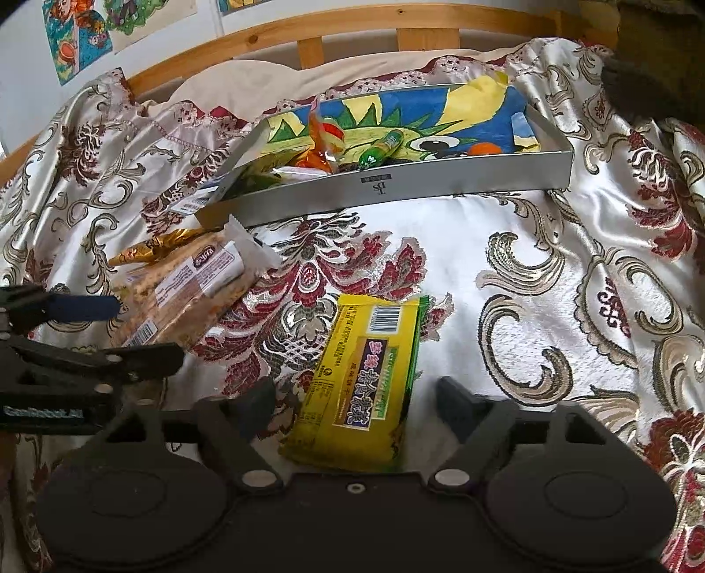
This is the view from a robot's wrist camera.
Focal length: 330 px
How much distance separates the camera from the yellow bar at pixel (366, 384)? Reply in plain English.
The yellow bar at pixel (366, 384) has a depth from the camera of 154 mm.
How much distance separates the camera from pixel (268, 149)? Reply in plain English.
Pixel (268, 149) has a depth from the camera of 414 mm.
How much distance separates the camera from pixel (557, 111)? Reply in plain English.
Pixel (557, 111) has a depth from the camera of 282 mm.
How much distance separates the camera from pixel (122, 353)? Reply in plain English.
Pixel (122, 353) has a depth from the camera of 121 mm.
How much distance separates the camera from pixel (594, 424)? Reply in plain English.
Pixel (594, 424) has a depth from the camera of 66 mm.
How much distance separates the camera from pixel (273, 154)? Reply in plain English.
Pixel (273, 154) has a depth from the camera of 279 mm.
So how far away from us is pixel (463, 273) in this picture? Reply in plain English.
The camera depth at pixel (463, 273) is 197 mm.
